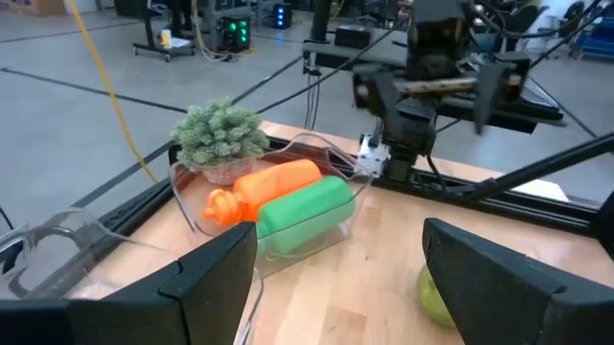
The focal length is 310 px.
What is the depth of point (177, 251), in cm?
42.4
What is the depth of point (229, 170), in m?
0.505
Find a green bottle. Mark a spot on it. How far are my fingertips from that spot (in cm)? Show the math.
Where the fingertips would meet: at (338, 230), depth ≈ 11.0 cm
Green bottle: at (317, 207), depth ≈ 42.8 cm
Forward = object depth − fingertip depth = 42.8 − 11.0 = 31.8 cm
Right of the fingertips ≈ 0.0 cm
Down from the fingertips ≈ 2.4 cm
Total distance = √(forward² + right² + down²) = √(31.8² + 0.0² + 2.4²) = 31.9 cm
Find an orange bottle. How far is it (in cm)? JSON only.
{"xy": [233, 206], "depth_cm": 42.9}
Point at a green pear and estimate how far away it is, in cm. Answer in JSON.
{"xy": [434, 306], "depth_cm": 36.0}
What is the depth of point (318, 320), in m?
0.360
